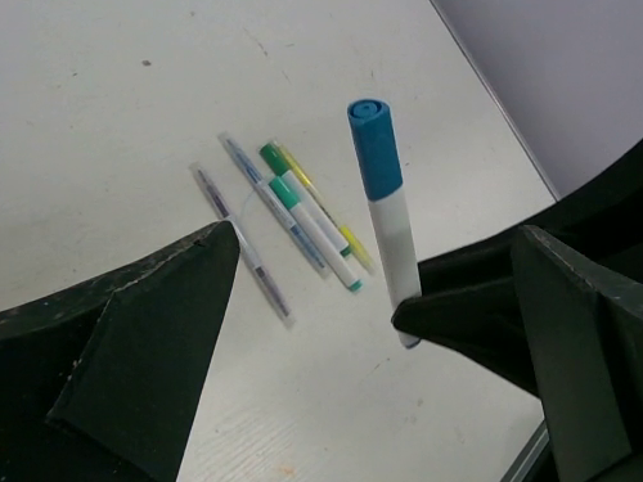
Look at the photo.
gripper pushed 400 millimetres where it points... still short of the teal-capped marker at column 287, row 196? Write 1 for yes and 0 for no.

0

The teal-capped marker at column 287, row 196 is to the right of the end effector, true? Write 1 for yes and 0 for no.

0

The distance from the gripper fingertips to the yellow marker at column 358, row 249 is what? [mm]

Approx. 321 millimetres.

